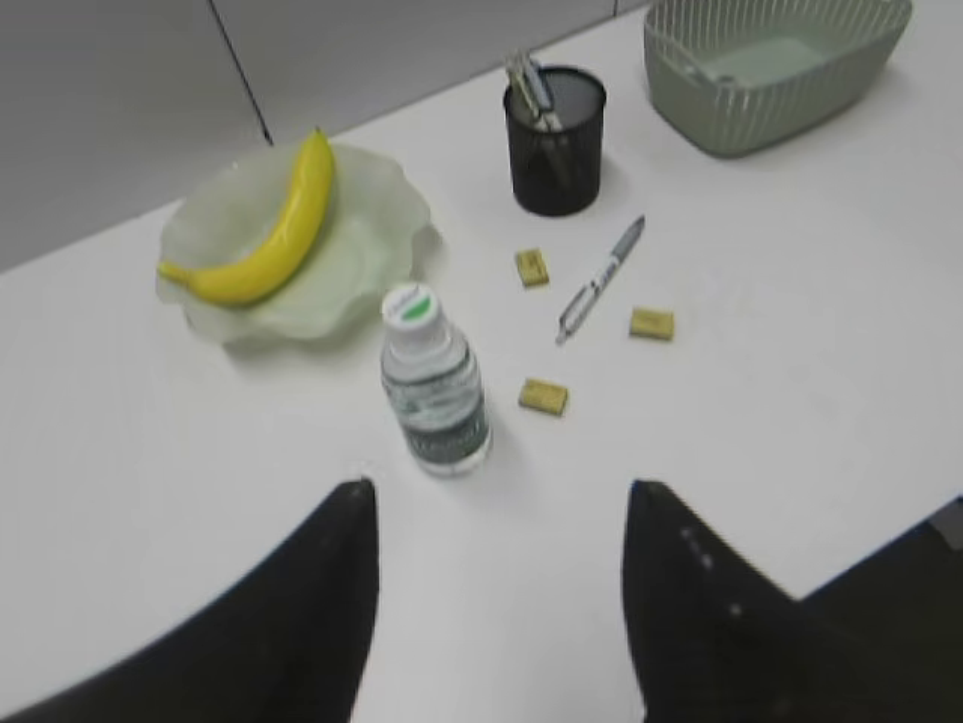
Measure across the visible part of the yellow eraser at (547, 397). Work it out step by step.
Real size ≈ 3.1 cm
Endpoints: (523, 390), (565, 402)
Apparent size = √((565 - 523)² + (402 - 390)²) = 44 px
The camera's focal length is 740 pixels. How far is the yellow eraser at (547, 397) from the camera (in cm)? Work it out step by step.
Depth = focal length · real size / apparent size = 740 · 3.1 / 44 = 52.1 cm
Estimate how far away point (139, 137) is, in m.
0.643
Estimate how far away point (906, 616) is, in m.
1.089
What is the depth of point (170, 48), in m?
0.603
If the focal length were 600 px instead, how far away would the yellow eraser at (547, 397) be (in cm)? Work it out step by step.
Depth = focal length · real size / apparent size = 600 · 3.1 / 44 = 42.3 cm
